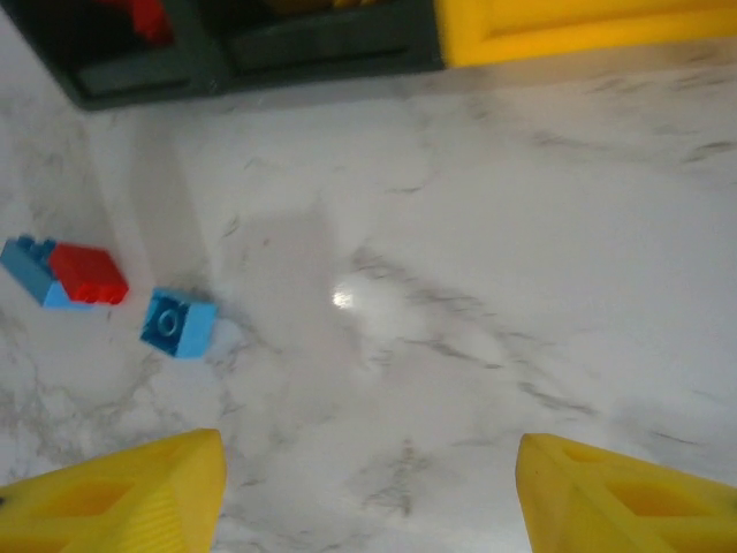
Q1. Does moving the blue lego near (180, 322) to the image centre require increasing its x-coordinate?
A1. yes

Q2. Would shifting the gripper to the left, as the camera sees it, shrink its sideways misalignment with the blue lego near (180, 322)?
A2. yes

